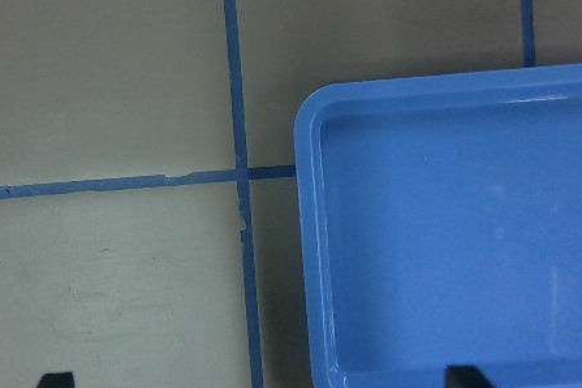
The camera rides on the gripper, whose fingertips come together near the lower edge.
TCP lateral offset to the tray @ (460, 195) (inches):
right: 7.6
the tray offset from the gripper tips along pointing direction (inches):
13.5
